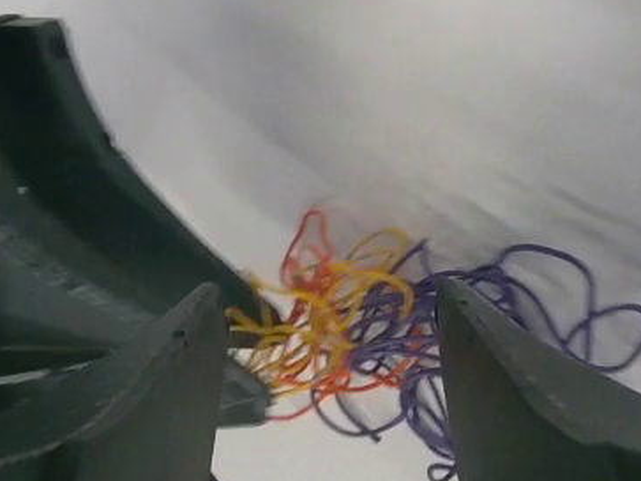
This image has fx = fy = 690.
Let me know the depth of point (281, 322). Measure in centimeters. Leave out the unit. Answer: 22.3
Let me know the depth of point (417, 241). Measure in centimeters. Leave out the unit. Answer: 22.9
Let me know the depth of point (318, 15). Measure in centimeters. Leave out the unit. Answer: 25.0
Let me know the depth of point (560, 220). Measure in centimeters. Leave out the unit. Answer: 19.3
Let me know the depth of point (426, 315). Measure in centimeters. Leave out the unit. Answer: 22.7
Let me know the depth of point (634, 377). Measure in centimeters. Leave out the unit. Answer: 18.3
